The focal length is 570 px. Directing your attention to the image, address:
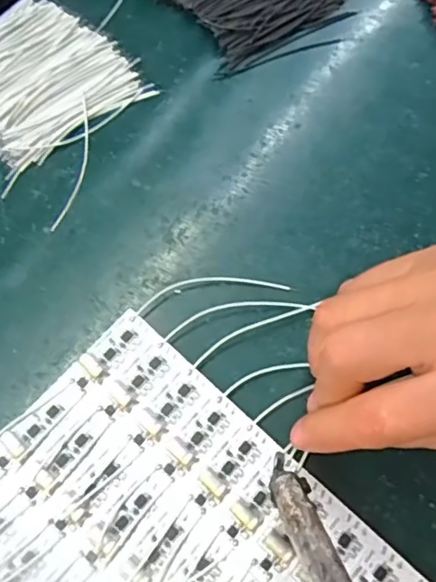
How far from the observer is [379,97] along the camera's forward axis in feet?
1.069

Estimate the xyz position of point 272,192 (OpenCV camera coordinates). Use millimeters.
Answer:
(28, -52, 299)

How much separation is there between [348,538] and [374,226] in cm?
14.9

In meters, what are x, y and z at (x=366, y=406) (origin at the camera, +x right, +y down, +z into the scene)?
(0.052, 0.041, 0.206)

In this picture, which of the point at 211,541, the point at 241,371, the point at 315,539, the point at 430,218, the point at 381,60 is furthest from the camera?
the point at 381,60

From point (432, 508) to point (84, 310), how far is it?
0.177 meters

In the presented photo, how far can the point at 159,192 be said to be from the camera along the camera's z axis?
293 mm

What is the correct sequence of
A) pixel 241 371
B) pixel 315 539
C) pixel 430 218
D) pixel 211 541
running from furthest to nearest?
1. pixel 430 218
2. pixel 241 371
3. pixel 211 541
4. pixel 315 539

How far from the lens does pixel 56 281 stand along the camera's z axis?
0.887 feet

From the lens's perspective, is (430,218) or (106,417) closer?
(106,417)

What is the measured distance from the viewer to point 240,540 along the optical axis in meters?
0.237

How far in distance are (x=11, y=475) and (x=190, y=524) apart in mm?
78

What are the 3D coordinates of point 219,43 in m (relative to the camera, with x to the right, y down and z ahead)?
(0.001, -0.142, 0.325)

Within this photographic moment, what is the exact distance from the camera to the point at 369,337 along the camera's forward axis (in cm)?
20.7

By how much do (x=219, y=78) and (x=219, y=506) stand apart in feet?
0.742

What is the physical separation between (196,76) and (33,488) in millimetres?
232

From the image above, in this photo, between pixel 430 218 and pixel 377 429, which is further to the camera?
pixel 430 218

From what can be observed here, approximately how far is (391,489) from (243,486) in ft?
0.211

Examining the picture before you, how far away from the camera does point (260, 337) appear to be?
0.271 m

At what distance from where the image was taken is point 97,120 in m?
0.305

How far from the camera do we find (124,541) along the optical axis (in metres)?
0.232

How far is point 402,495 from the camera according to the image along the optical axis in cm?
25.2
